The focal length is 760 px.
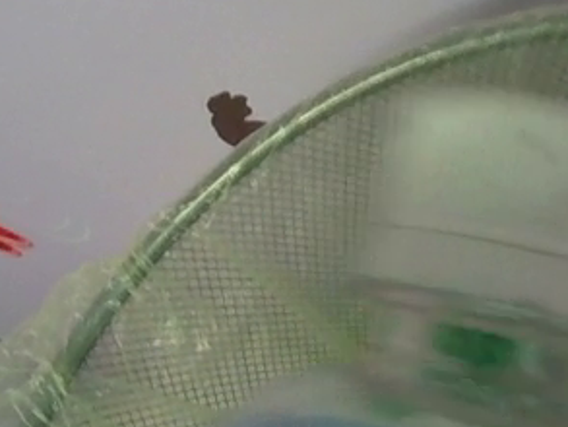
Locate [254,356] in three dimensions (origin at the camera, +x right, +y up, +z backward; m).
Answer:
(-0.010, -0.049, -0.258)

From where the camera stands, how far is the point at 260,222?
0.788 ft

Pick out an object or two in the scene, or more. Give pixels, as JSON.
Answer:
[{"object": "mesh bin", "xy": [262, 365]}]

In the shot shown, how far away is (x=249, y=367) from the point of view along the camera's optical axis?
0.258 meters

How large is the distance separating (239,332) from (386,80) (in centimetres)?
9.7

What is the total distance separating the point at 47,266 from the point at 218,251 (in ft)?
1.221

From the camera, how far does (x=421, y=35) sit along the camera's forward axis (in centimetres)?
30.4

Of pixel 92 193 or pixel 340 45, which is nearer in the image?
pixel 340 45

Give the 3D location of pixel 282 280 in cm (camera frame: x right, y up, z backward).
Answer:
(0.0, -2.3, -25.2)

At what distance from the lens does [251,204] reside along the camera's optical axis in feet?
0.777

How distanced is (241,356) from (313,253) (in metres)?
0.043

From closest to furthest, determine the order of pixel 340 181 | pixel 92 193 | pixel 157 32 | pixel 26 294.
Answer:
pixel 340 181, pixel 157 32, pixel 92 193, pixel 26 294

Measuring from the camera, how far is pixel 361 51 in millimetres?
320

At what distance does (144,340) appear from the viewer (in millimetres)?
239

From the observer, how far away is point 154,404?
0.796 ft

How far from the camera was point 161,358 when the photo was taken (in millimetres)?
243

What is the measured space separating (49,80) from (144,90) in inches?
2.02

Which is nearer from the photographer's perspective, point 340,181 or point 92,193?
point 340,181
